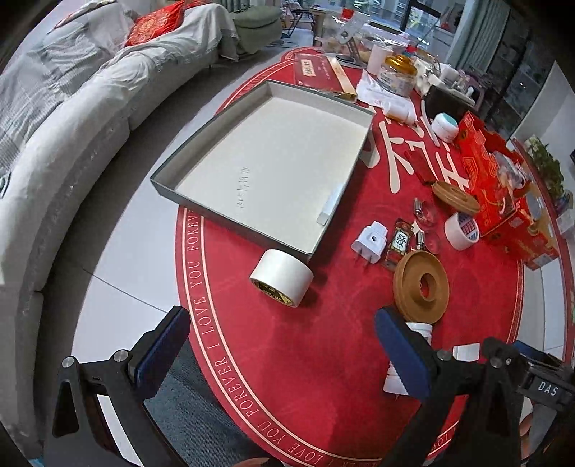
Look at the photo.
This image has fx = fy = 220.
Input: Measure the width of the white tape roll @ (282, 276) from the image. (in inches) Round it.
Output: 2
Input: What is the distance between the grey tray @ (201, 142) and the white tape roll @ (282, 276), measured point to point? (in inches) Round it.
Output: 9
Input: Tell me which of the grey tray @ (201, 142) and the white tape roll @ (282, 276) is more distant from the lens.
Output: grey tray
